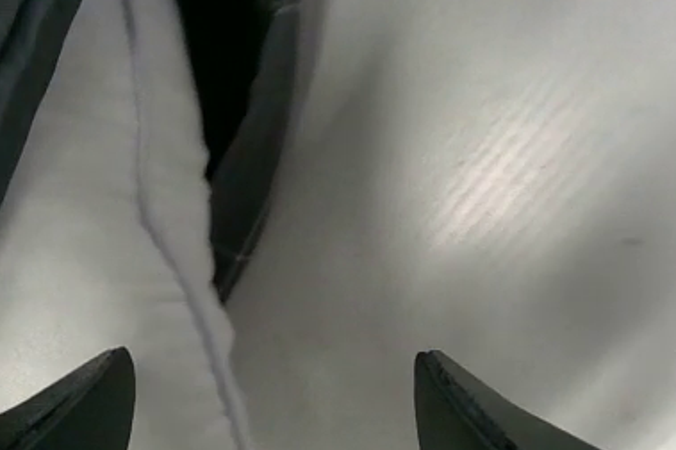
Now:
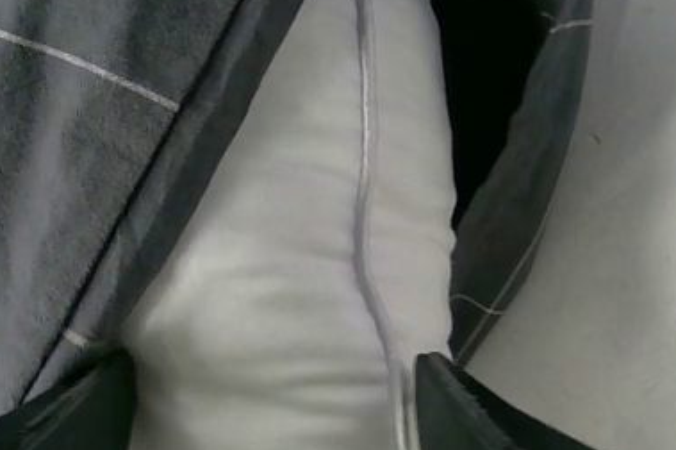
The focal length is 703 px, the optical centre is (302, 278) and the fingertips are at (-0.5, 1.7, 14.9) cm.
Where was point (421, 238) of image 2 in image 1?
[189, 188]
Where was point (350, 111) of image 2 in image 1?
[124, 74]
